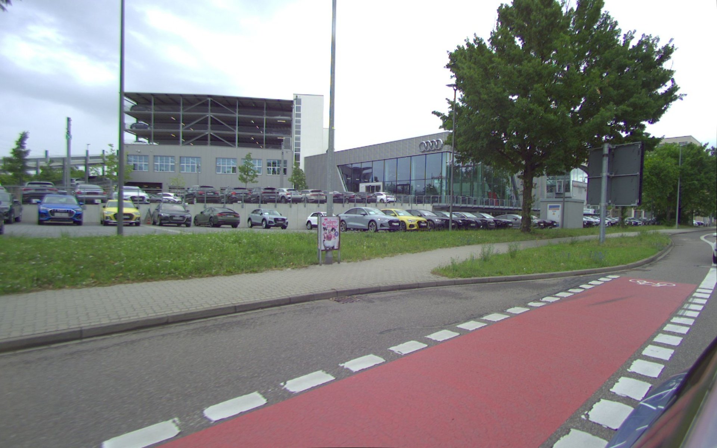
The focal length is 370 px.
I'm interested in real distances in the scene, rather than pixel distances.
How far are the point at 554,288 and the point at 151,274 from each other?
8455mm

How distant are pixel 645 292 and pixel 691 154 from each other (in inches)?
2191

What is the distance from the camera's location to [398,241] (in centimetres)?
1473

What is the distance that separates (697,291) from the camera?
771 cm

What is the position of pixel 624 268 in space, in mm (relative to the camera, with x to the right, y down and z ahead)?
(8190, 1416, 11230)

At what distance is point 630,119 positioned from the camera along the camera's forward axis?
18.1 metres

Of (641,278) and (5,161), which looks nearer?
(641,278)

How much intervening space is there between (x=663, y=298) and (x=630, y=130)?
18.8 metres

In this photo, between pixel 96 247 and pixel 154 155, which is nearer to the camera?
pixel 96 247

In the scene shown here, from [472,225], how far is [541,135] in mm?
6946

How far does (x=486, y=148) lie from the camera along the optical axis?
23.2 metres

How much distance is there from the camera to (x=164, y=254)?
8.46 metres

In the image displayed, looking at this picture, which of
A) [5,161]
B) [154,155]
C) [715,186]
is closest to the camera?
[5,161]

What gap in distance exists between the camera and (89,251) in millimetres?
7875

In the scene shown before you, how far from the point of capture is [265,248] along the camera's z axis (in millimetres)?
10262

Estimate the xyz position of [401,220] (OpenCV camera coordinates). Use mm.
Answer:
(2639, 56, 20442)

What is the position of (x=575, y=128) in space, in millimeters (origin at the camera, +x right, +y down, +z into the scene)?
(10746, -4264, 17937)

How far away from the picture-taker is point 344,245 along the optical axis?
12.4 metres

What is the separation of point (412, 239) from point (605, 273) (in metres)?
7.30

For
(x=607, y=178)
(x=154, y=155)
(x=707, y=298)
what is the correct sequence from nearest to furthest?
(x=707, y=298), (x=607, y=178), (x=154, y=155)

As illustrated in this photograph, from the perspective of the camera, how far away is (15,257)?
6.90 meters

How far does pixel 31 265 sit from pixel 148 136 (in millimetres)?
81962

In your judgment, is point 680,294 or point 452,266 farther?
point 452,266
